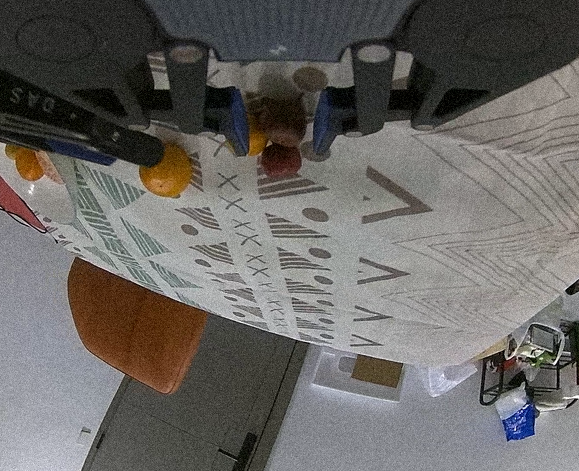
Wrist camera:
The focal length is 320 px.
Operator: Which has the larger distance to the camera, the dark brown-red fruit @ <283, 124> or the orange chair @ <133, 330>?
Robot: orange chair
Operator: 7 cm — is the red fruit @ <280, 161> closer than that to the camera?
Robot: nope
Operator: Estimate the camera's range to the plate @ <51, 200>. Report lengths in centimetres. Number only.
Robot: 31.2
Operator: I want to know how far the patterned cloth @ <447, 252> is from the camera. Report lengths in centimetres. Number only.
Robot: 20.5
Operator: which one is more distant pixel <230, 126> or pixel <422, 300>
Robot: pixel <422, 300>
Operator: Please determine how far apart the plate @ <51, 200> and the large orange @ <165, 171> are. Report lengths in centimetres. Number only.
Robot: 23.8
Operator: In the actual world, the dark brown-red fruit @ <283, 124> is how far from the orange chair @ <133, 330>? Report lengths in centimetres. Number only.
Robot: 75.0
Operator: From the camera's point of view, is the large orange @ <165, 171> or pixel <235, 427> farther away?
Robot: pixel <235, 427>
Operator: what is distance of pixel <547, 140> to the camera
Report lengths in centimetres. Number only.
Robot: 11.8
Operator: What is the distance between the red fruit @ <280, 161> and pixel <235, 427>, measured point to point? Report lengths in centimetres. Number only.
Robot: 154.2
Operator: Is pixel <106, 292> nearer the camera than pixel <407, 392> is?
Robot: yep
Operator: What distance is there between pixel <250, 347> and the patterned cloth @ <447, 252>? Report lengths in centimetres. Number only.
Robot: 153.4
